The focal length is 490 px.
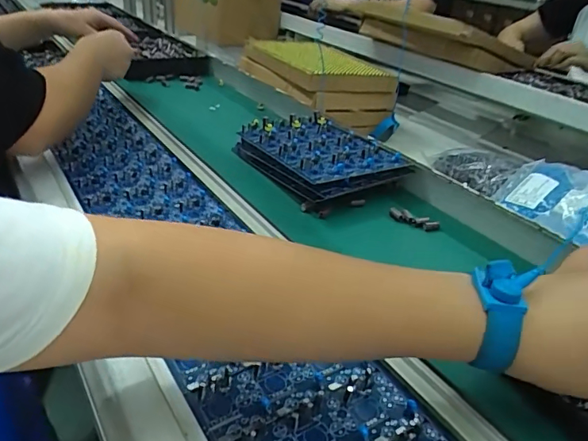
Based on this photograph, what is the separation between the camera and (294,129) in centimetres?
65.3

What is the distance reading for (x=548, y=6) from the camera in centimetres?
136.1

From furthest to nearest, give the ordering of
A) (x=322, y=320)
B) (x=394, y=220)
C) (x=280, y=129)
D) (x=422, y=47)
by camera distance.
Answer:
(x=422, y=47)
(x=280, y=129)
(x=394, y=220)
(x=322, y=320)

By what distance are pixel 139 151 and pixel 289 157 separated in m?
0.220

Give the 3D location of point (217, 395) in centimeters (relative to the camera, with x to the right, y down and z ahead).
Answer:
(-5.2, 12.0, 33.4)

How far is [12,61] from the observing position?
523mm

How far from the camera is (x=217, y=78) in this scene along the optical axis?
92.6 cm

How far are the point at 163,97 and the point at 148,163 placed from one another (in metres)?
0.276

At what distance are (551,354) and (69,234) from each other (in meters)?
0.268

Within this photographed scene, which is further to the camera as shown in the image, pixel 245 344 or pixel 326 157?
pixel 326 157

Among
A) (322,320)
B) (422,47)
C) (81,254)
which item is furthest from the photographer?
(422,47)

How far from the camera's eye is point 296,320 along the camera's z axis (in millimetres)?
268

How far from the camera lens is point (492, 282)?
276 mm

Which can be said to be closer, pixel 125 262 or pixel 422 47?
pixel 125 262

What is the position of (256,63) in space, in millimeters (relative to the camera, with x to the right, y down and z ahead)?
(-81, -342, 1063)

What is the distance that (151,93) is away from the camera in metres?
0.865

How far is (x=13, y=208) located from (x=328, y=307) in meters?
0.168

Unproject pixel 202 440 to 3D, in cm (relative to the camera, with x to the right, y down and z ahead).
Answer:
(-5.5, 13.4, 29.5)

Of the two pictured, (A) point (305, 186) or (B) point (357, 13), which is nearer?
(A) point (305, 186)

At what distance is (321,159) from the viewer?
55.1 cm

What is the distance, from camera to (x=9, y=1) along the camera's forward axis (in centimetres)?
163.9

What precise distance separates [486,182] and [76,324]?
0.754 metres

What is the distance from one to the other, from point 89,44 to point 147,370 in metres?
0.592
